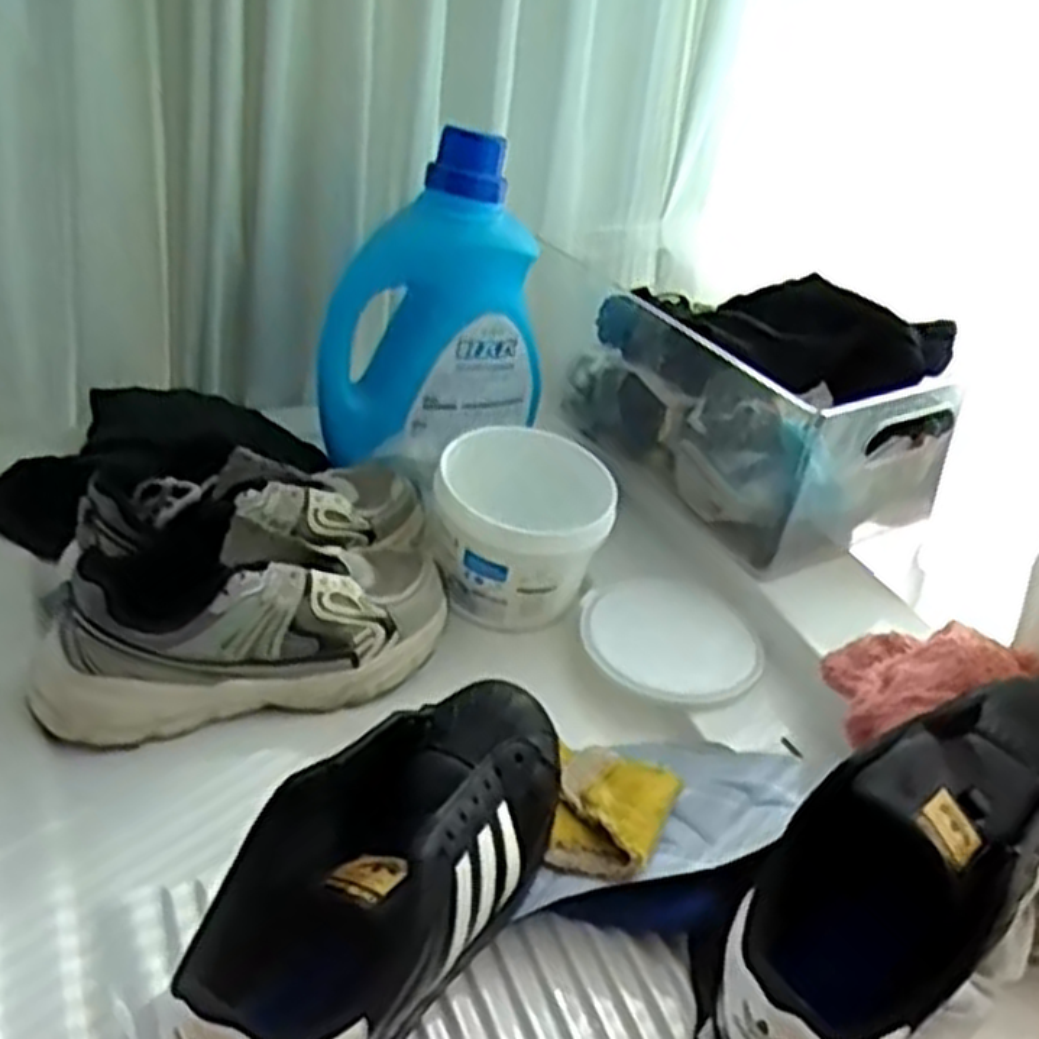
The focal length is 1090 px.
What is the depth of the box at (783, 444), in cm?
83.0
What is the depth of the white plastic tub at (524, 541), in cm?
76.4
